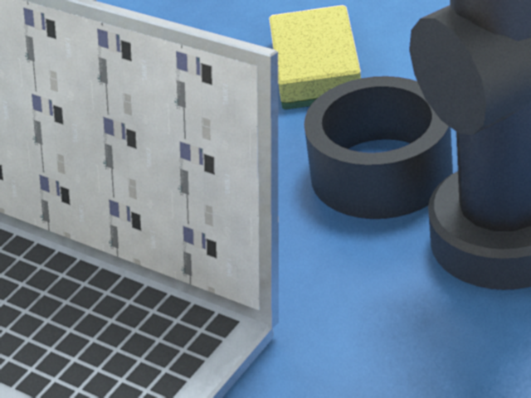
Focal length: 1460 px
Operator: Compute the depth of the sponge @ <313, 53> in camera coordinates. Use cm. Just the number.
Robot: 111
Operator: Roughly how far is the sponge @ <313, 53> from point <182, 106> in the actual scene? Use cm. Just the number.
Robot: 26
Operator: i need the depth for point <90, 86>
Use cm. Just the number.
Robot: 91
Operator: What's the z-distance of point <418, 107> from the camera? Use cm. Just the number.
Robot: 103
